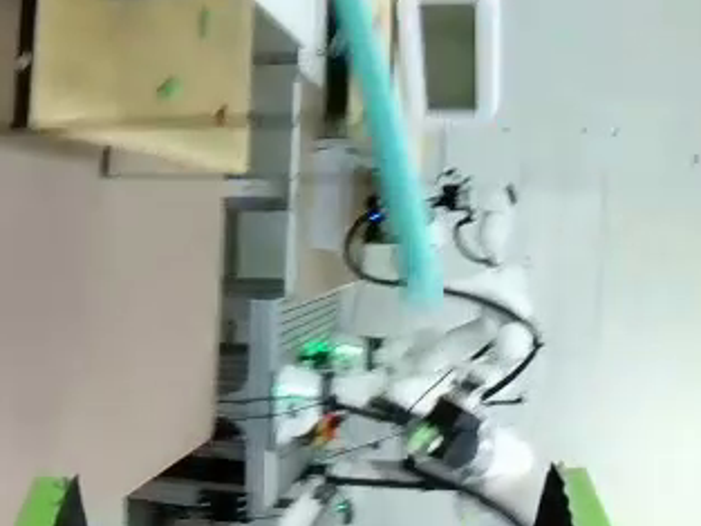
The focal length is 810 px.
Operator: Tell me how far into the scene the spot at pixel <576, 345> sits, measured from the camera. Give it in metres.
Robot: ~3.818 metres
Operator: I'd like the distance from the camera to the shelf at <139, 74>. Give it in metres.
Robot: ~0.562 metres
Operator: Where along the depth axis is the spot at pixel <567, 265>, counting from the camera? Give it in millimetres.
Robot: ~3806 millimetres
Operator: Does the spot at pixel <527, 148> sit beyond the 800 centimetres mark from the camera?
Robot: no
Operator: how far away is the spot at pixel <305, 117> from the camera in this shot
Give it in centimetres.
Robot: ~220.9 centimetres
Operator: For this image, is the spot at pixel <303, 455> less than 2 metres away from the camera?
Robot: no
